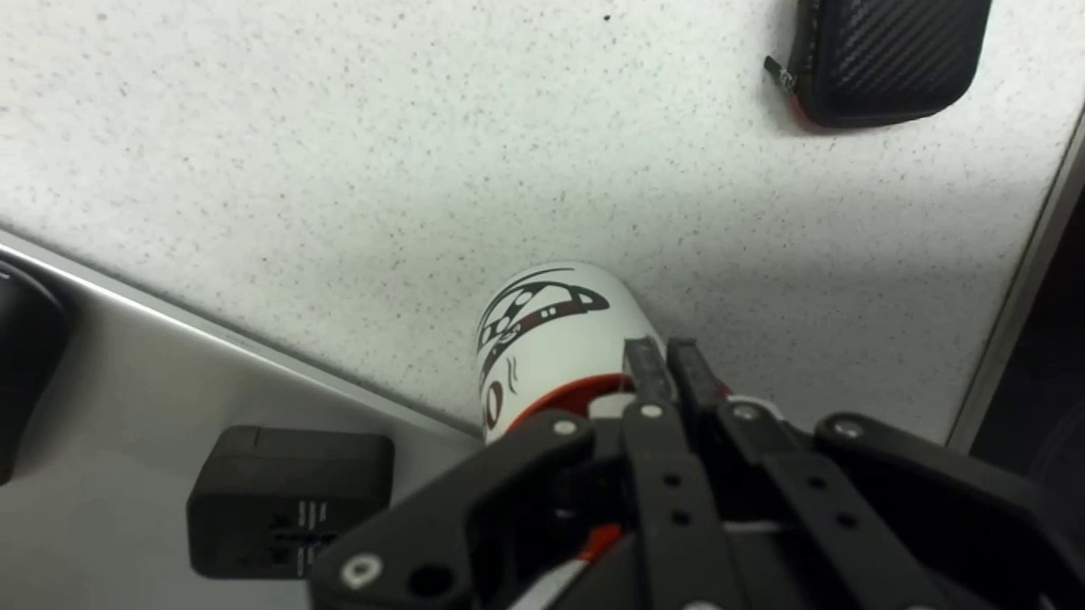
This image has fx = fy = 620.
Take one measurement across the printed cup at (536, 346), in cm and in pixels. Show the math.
Physical size ~ 6.8 cm
Edges: (475, 365), (644, 314)
Apparent size = sqrt((644 - 475)**2 + (365 - 314)**2) = 177 px
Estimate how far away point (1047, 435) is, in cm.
37.6
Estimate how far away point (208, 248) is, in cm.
25.4
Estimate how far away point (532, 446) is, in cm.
11.5
